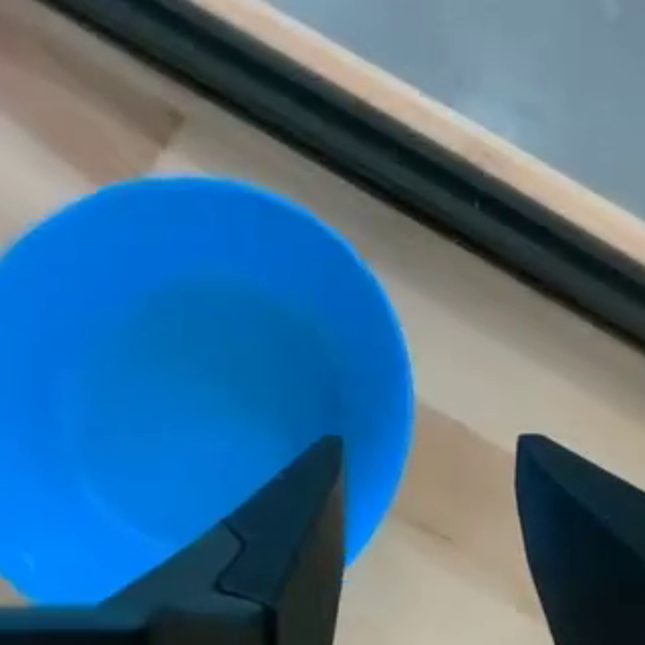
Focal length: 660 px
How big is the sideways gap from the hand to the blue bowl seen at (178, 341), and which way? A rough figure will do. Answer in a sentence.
The left/right displacement of the blue bowl seen at (178, 341) relative to the tool tip is 0.08 m to the left.
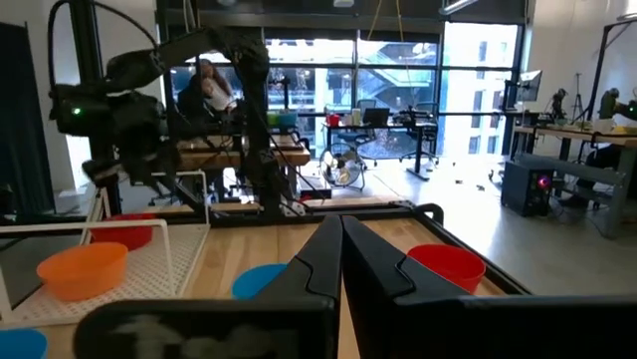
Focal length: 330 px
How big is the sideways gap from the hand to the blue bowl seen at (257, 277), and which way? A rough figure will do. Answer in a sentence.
The left/right displacement of the blue bowl seen at (257, 277) relative to the tool tip is 0.10 m to the left.
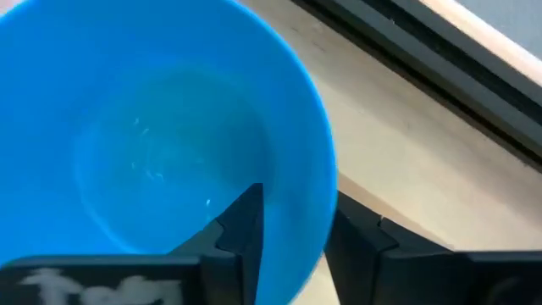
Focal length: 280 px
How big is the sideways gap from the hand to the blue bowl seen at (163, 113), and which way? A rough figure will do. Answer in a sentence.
The left/right displacement of the blue bowl seen at (163, 113) relative to the tool tip is 0.06 m to the left.
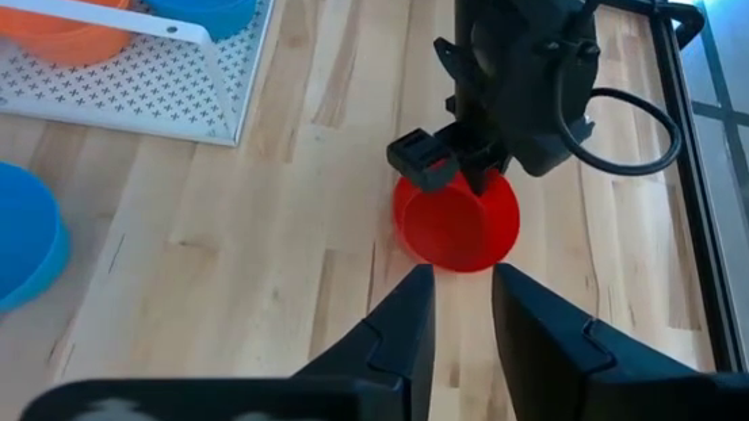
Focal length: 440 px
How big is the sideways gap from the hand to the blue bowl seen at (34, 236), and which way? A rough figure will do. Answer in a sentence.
The left/right displacement of the blue bowl seen at (34, 236) relative to the tool tip is 0.32 m to the left.
